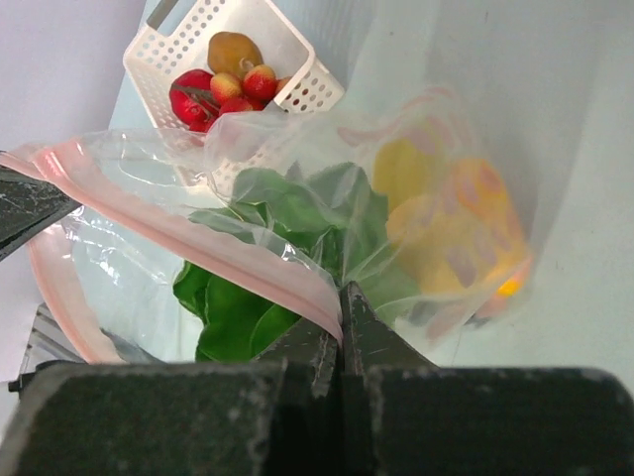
lens-to-spot at pixel column 159, row 74 distance:
65 cm
larger camera distance the spot at pixel column 556, row 78 or the spot at pixel column 17, row 279:
the spot at pixel column 17, row 279
the spot at pixel column 331, row 25 camera distance:
53 cm
viewer distance to the spot at pixel column 188, row 235:
12 cm
dist the spot at pixel column 188, row 235 to the spot at pixel column 159, row 74:
62 cm
